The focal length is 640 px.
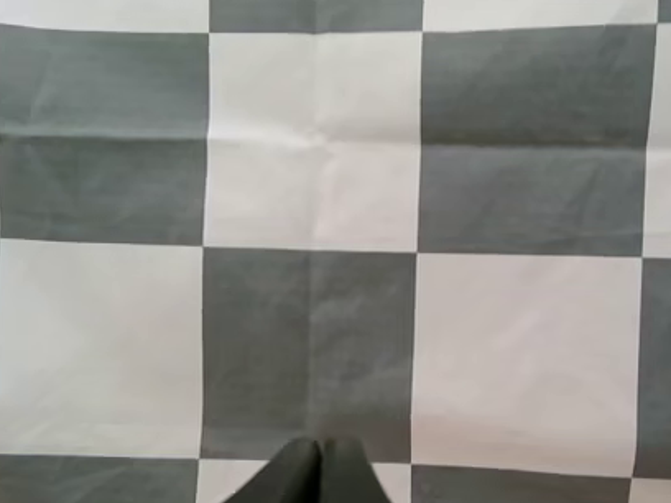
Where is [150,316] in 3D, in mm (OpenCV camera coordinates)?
(-135, 48, 482)

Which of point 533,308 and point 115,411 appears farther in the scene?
point 115,411

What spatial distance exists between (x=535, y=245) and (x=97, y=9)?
0.36m

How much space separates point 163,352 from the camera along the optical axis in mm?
480

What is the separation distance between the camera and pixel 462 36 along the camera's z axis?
44.9 cm

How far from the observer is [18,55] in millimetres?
494

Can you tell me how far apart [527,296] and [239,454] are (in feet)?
0.79

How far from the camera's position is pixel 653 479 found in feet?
1.39

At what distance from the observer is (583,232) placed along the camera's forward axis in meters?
0.43

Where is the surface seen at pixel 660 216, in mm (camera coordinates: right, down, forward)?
(225, -25, 424)

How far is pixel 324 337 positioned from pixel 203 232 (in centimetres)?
11.8

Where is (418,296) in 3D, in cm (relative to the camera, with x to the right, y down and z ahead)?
(6.0, 3.3, 45.6)

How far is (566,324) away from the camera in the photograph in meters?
0.43

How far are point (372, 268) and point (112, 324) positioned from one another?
0.20 m

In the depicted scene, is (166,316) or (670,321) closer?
(670,321)

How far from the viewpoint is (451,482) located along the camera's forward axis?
1.473 ft

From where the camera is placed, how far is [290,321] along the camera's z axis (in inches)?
18.54

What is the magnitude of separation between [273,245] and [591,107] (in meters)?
0.24

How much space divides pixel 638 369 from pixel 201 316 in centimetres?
31.6

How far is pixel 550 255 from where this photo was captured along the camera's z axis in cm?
43.9

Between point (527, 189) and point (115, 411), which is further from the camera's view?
point (115, 411)
